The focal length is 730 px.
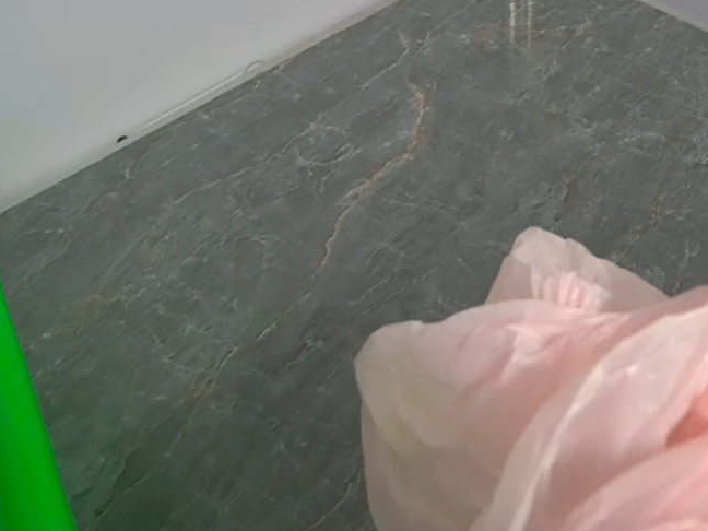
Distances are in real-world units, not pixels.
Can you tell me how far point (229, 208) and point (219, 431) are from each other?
0.507 ft

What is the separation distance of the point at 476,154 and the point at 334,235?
0.114m

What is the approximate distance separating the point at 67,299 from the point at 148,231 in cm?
5.9

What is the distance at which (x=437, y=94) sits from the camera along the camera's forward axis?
55.8 centimetres

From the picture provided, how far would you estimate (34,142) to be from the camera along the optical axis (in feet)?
1.858

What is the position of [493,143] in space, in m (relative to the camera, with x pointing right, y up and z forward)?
(0.102, 0.082, 0.513)

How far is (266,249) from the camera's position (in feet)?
1.589

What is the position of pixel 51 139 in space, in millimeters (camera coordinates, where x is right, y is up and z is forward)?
(-198, 84, 572)

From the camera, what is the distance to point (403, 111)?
21.67 inches

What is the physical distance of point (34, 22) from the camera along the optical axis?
0.530 meters

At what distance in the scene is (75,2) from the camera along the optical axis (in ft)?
1.764

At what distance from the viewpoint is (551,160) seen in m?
0.496

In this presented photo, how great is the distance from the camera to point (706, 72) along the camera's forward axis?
531 millimetres

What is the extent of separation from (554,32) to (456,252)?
24.6 cm

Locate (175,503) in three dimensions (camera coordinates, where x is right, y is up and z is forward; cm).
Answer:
(-7.7, -10.4, 38.9)

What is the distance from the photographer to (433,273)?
44.9 centimetres
